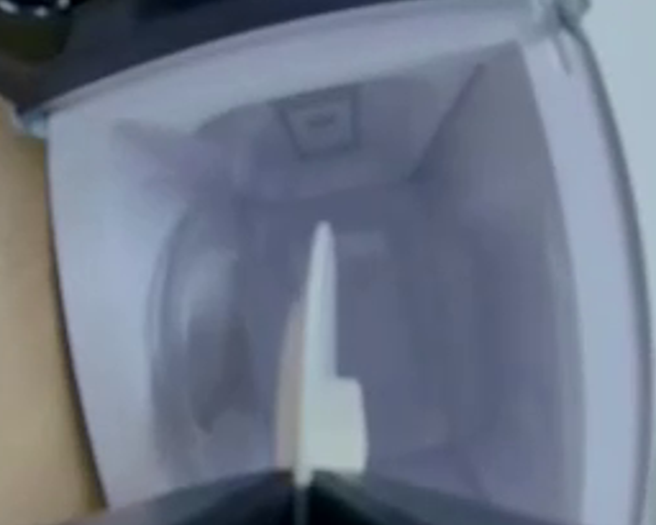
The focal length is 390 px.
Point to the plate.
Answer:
(311,370)

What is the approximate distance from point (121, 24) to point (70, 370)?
5.93 inches

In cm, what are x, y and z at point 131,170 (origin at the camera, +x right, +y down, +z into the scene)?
(-8.8, -4.3, 16.0)

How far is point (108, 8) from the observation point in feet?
0.338

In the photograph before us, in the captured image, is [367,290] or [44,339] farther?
[367,290]

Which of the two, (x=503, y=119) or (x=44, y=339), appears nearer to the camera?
(x=44, y=339)

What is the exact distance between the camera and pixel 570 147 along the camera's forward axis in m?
0.134

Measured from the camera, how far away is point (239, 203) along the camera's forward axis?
33.3 centimetres

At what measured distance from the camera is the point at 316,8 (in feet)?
0.408

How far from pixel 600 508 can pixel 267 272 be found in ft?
1.042

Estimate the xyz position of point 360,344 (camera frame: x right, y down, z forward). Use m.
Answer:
(0.032, 0.080, 0.373)

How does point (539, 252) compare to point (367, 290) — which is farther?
point (367, 290)

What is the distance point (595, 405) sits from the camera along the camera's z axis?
13.0 cm

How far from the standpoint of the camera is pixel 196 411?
0.547 feet

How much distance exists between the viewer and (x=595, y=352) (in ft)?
0.428

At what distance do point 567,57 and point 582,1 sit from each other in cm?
2.3

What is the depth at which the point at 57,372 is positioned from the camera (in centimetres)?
14.8
